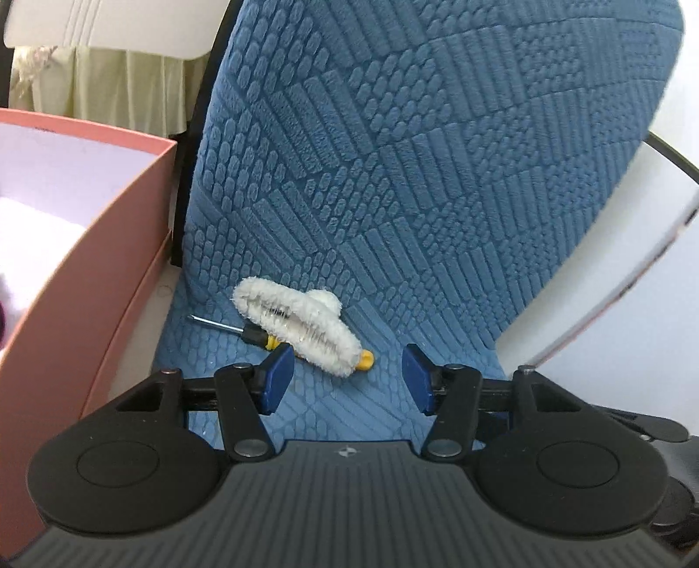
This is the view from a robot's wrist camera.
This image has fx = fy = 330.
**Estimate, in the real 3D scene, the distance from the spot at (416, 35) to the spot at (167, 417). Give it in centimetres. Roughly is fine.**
21 centimeters

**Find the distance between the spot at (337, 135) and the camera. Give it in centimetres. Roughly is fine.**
19 centimeters

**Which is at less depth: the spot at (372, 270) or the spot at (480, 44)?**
The spot at (480, 44)

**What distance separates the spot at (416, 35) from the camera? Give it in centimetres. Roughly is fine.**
15 centimeters

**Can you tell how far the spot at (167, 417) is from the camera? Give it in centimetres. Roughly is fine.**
6 centimeters

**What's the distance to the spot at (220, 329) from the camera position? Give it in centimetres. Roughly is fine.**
23 centimeters

